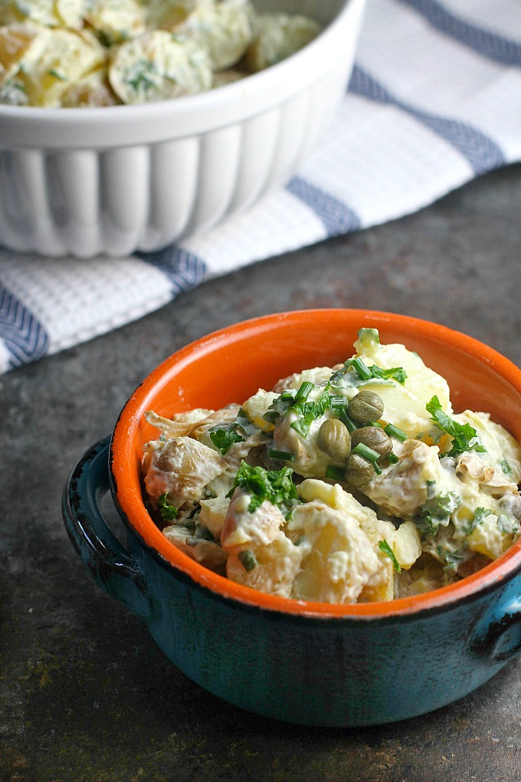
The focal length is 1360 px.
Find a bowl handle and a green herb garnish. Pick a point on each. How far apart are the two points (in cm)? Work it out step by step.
Bowl handle: pixel (99, 533), depth: about 35.9 cm
Green herb garnish: pixel (267, 485), depth: about 34.0 cm
Offset in the image plane: about 4.6 cm
Depth offset = 35.9 - 34.0 = 1.9 cm
Total distance = sqrt(offset in the image plane^2 + depth offset^2) = sqrt(4.6^2 + 1.9^2) = 5.0 cm
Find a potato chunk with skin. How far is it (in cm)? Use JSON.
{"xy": [368, 528], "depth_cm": 34.4}
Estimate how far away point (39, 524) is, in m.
0.435
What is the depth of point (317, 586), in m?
0.330
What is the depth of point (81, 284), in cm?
53.1
